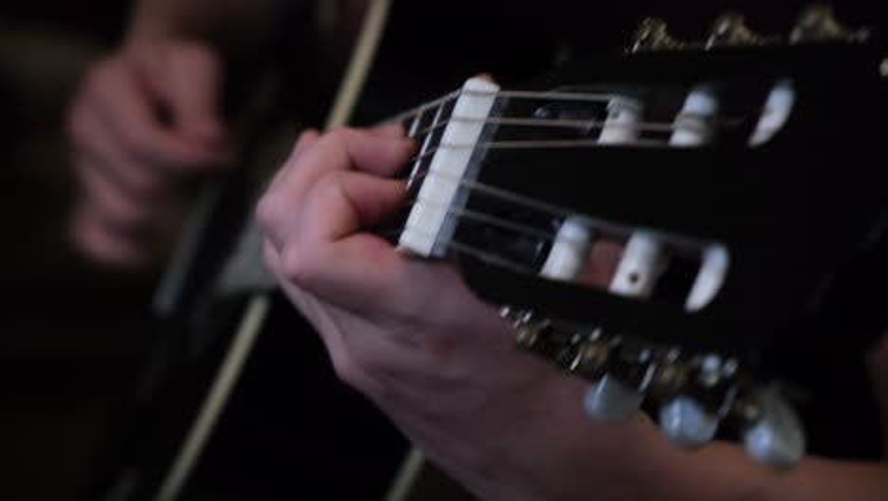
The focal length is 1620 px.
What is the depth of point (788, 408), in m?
0.42
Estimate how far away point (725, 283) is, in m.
0.41
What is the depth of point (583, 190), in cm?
44.9
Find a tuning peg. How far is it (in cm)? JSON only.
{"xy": [775, 431], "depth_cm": 41.5}
